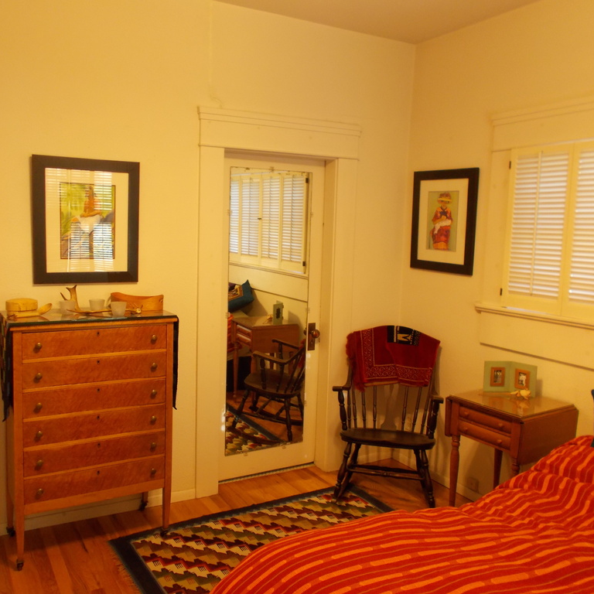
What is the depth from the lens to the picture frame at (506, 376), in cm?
303.8
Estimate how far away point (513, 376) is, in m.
3.01
